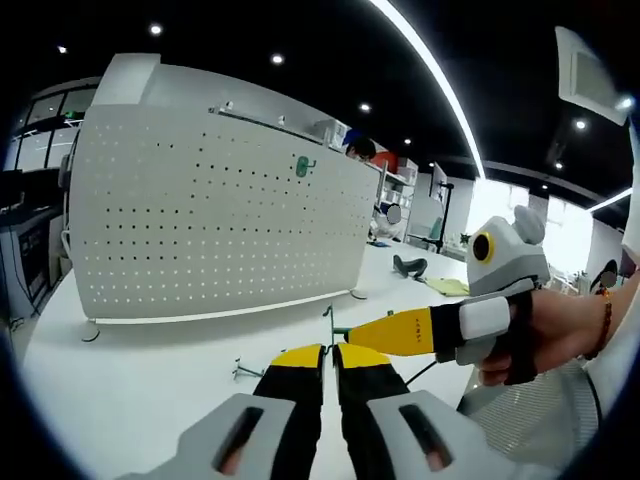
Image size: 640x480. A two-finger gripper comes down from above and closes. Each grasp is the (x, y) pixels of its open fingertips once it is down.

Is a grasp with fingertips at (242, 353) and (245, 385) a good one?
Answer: Yes

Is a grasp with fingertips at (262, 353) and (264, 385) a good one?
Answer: No

